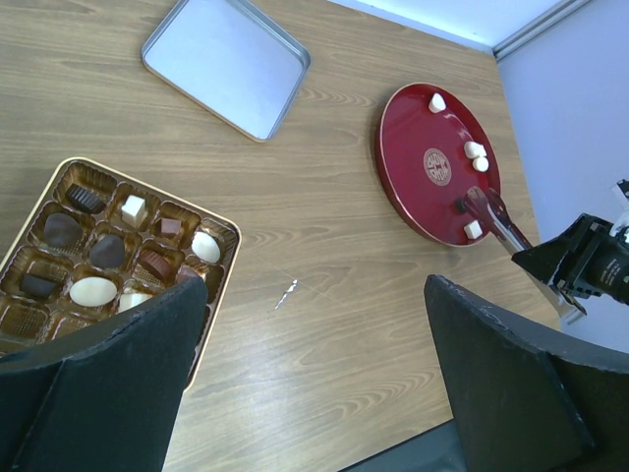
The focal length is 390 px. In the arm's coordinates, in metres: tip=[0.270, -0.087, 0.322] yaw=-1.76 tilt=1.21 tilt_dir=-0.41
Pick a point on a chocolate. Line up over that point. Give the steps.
Chocolate: pixel (62, 230)
Spot straight below the gripper: (172, 323)
Gap right in the picture ≈ -0.111 m
Gap up in the picture ≈ 0.081 m
Picture right, in the arm's axes = (cos(yaw), sin(yaw)) = (cos(-1.76), sin(-1.76)) = (-0.188, -0.982)
Picture up, in the arm's axes = (-sin(yaw), cos(yaw)) = (0.982, -0.188)
Move = gap right * picture right + gap up * picture up = -0.111 * (-0.188, -0.982) + 0.081 * (0.982, -0.188) = (0.100, 0.094) m
New position = tip + move = (0.270, -0.087) + (0.100, 0.094) = (0.370, 0.007) m
Length of the move = sqrt(0.100^2 + 0.094^2) = 0.137 m
Lined up before moving (within 0.02 m)? 0.137 >= 0.02, so no
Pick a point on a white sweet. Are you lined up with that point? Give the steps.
White sweet: pixel (92, 290)
Spot straight below the gripper: (172, 323)
Gap right in the picture ≈ -0.080 m
Gap up in the picture ≈ 0.028 m
Picture right, in the arm's axes = (cos(yaw), sin(yaw)) = (cos(-1.76), sin(-1.76)) = (-0.188, -0.982)
Picture up, in the arm's axes = (-sin(yaw), cos(yaw)) = (0.982, -0.188)
Move = gap right * picture right + gap up * picture up = -0.080 * (-0.188, -0.982) + 0.028 * (0.982, -0.188) = (0.043, 0.073) m
New position = tip + move = (0.270, -0.087) + (0.043, 0.073) = (0.313, -0.014) m
Length of the move = sqrt(0.043^2 + 0.073^2) = 0.085 m
Lined up (within 0.02 m)? 0.085 >= 0.02, so no
